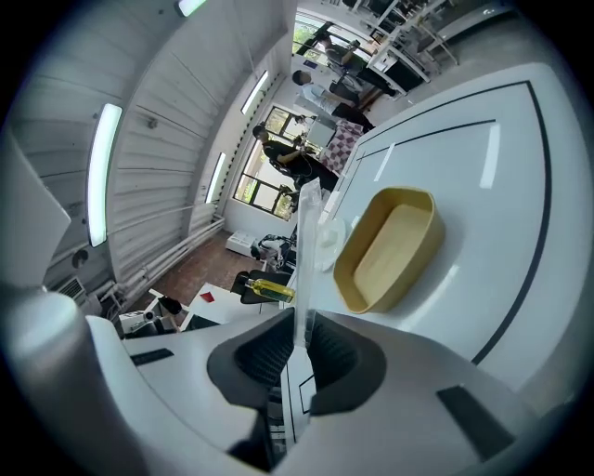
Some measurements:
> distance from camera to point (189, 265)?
approximately 254.3 cm
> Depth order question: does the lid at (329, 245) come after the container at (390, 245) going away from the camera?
yep
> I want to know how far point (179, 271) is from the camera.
approximately 227.0 cm
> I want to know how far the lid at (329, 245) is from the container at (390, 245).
approximately 19.7 cm
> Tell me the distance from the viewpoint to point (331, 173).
approximately 207.8 cm
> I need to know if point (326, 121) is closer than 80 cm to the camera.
nope
